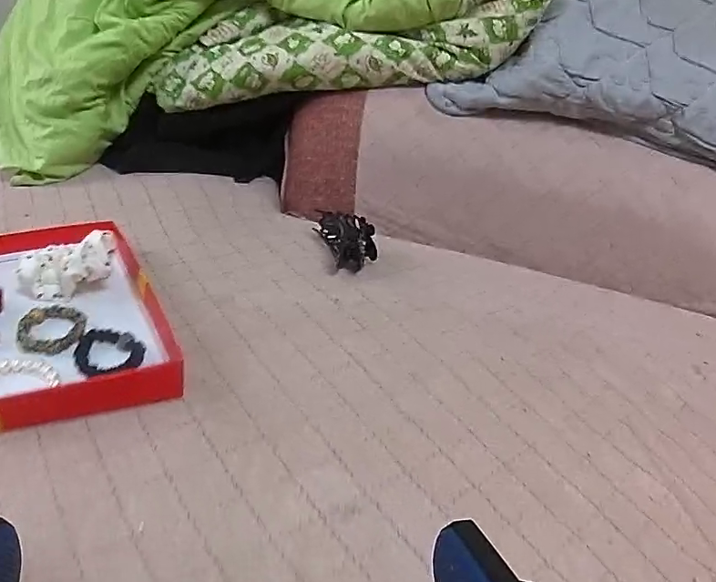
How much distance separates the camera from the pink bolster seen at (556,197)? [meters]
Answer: 0.673
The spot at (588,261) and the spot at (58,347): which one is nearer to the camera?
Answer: spot at (58,347)
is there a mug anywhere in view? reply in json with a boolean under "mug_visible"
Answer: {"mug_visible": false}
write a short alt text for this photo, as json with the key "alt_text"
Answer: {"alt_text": "a red-edged tray of bracelets on a pale pink striped cloth, with a small black object and rumpled bedding behind"}
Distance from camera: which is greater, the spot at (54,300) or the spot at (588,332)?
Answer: spot at (588,332)
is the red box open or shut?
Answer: open
